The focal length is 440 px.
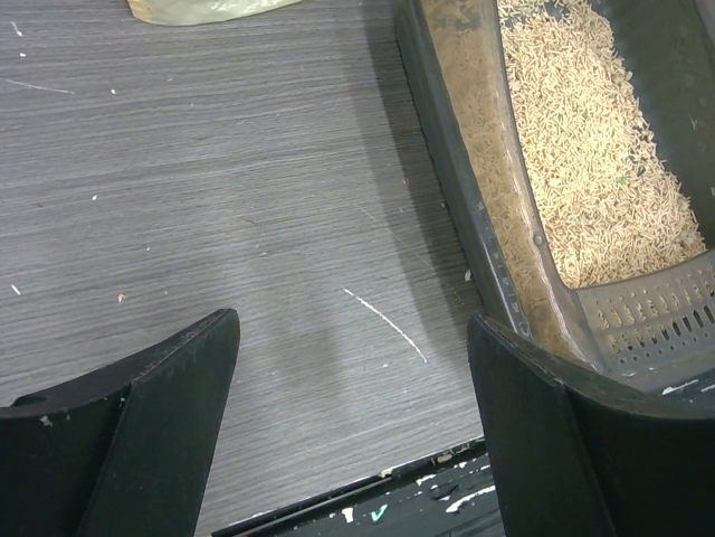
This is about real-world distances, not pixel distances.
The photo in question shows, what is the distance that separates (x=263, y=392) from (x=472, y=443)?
15.3 cm

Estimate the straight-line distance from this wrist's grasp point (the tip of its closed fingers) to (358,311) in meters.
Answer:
0.154

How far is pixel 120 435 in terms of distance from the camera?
0.074 m

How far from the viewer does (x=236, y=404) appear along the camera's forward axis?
0.899 ft

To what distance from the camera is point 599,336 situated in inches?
10.09

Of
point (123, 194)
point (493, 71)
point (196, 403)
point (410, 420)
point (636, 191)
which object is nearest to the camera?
point (196, 403)

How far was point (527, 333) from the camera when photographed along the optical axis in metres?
0.261

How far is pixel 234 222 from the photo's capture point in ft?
0.952

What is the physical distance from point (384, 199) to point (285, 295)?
101 millimetres

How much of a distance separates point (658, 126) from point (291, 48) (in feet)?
1.082

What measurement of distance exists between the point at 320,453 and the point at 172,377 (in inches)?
8.30

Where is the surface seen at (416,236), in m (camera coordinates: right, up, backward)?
(0.043, 0.025, -0.322)

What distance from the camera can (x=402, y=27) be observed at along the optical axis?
291 mm

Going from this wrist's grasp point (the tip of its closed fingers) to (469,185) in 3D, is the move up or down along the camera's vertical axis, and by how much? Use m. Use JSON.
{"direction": "up", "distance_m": 0.070}

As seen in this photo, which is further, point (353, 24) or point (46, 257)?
point (353, 24)

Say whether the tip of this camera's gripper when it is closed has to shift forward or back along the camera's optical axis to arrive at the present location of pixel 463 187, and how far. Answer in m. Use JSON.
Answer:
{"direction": "forward", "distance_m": 0.119}

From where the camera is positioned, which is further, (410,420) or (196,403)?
(410,420)

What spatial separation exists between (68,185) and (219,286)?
0.111m

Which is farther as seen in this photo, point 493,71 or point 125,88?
point 125,88

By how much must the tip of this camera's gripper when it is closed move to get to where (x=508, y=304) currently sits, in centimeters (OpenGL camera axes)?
(9.3, -0.4, -11.3)

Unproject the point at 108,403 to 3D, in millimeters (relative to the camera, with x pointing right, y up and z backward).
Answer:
(-41, -22, -72)

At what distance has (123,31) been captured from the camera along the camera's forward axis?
0.290 meters

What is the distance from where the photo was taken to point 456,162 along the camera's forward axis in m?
0.269

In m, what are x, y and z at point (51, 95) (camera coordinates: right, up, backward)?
(-0.193, 0.110, -0.272)

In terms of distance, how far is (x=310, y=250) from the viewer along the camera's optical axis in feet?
0.985

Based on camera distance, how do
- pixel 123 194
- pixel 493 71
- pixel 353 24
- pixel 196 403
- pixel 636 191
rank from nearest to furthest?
pixel 196 403 → pixel 493 71 → pixel 123 194 → pixel 353 24 → pixel 636 191
